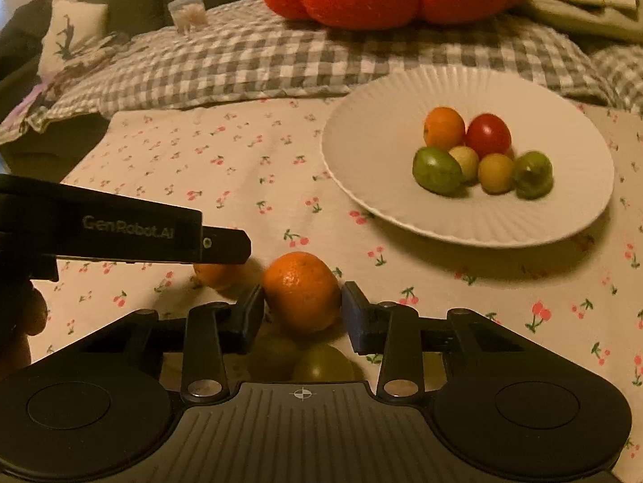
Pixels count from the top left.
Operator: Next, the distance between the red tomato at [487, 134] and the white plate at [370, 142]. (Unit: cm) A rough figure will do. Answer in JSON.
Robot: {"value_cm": 9}
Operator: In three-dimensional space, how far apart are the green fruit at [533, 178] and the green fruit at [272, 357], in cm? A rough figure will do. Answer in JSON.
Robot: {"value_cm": 18}
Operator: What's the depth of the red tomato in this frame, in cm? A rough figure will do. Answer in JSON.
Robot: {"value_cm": 21}
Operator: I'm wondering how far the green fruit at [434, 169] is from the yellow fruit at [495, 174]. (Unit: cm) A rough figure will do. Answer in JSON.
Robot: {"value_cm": 4}
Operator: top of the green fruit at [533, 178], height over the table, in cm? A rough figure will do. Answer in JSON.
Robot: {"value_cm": 4}
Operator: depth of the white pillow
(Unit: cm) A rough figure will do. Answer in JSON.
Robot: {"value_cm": 91}
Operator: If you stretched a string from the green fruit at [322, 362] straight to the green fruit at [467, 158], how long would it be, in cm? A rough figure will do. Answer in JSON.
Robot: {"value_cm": 16}
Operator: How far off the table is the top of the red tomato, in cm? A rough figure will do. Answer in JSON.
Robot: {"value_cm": 4}
